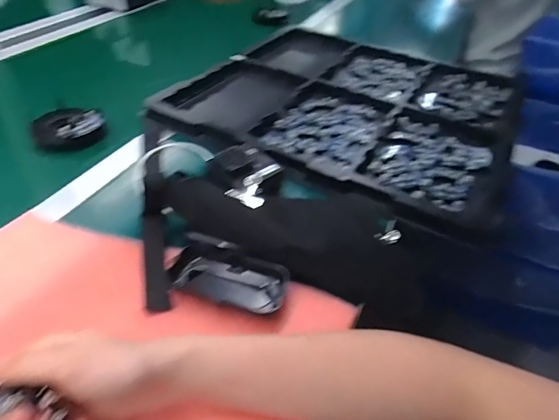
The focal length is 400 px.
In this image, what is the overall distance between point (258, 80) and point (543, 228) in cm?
71.8

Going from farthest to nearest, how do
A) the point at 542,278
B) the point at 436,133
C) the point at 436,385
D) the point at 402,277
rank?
the point at 402,277 > the point at 542,278 > the point at 436,133 > the point at 436,385

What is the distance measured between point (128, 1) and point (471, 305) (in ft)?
4.079

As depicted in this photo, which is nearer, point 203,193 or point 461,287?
point 203,193

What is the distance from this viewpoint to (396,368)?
1.033 ft

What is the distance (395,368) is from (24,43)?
95.0cm

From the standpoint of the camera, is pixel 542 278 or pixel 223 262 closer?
pixel 223 262

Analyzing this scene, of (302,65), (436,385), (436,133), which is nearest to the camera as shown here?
(436,385)

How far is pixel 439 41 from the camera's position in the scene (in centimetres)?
122.5

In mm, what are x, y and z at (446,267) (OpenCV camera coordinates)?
(463, 159, 1119)

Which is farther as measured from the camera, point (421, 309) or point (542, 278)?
point (421, 309)

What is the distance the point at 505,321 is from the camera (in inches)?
45.69

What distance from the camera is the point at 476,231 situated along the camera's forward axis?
0.481 metres

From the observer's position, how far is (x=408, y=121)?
0.684 m

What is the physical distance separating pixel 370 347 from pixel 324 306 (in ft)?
0.265

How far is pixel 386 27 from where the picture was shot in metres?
1.469

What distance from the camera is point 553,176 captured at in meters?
0.882

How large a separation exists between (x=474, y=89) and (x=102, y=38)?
3.061 ft

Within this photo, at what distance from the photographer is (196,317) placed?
37.2 centimetres

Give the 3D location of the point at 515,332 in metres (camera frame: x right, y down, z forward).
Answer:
(0.689, 0.356, 1.178)

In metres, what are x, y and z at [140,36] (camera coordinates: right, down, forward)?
(-0.388, -0.485, 1.127)

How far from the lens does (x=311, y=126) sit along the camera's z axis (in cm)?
64.6

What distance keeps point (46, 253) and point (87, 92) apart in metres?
0.635
